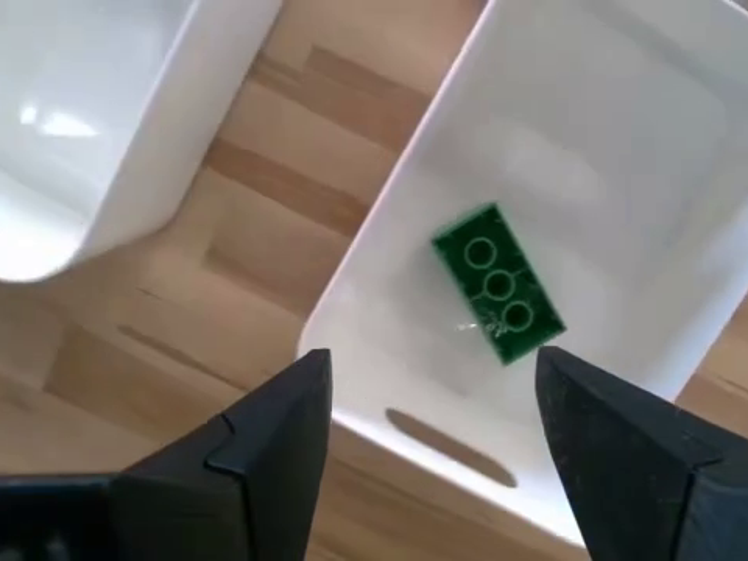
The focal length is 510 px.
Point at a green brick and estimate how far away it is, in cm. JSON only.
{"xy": [497, 284], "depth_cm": 22.4}
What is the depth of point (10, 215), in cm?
19.6
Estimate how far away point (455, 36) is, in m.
0.228
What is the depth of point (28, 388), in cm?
24.7
